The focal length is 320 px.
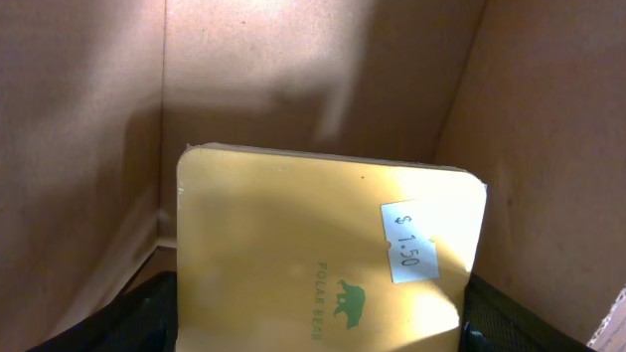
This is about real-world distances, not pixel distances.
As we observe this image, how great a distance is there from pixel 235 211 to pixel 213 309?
0.091ft

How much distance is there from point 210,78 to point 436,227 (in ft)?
0.376

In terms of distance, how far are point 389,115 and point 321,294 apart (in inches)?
3.70

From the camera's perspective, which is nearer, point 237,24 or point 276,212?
point 276,212

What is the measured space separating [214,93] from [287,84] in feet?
0.111

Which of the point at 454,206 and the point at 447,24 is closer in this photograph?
the point at 454,206

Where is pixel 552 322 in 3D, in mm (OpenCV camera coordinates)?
(62, 38, 82)

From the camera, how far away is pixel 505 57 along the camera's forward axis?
0.116 meters

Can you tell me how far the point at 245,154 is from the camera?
79 mm

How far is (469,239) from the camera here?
0.079 meters

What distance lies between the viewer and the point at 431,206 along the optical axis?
78mm

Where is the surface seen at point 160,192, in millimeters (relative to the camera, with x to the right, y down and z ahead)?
(-76, 8, 161)

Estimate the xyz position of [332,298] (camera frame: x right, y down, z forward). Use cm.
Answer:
(0.5, 3.2, 8.4)

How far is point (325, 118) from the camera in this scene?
0.150 metres

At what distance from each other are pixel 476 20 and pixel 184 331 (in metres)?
0.157

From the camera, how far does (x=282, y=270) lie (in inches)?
3.27

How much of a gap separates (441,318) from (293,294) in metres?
0.039

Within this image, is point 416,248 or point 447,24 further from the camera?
point 447,24

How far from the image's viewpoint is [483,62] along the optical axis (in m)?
0.129

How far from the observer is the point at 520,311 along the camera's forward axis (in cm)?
6.9

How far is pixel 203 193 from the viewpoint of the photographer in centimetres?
8.1
